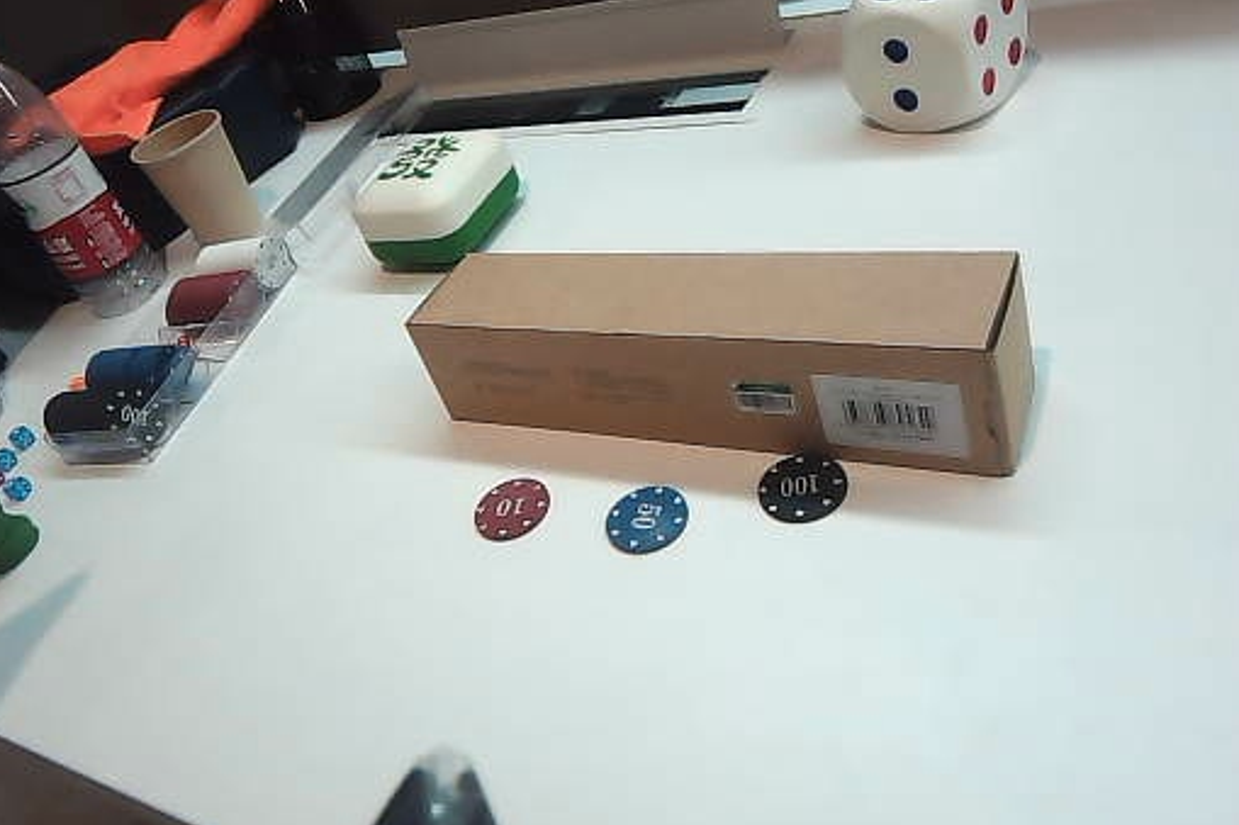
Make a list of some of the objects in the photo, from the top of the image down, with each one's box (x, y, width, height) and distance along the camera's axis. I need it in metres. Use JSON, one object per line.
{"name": "brown paper cup", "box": [129, 110, 134, 136], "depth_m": 0.850}
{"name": "clear plastic container", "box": [44, 234, 253, 231], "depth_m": 0.688}
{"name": "brown cardboard box", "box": [407, 253, 628, 222], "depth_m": 0.436}
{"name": "round poker chip", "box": [100, 387, 70, 63], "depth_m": 0.688}
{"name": "round poker chip", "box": [757, 453, 90, 70], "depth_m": 0.482}
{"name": "round poker chip", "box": [475, 477, 75, 66], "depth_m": 0.538}
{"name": "round poker chip", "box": [606, 484, 83, 71], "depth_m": 0.499}

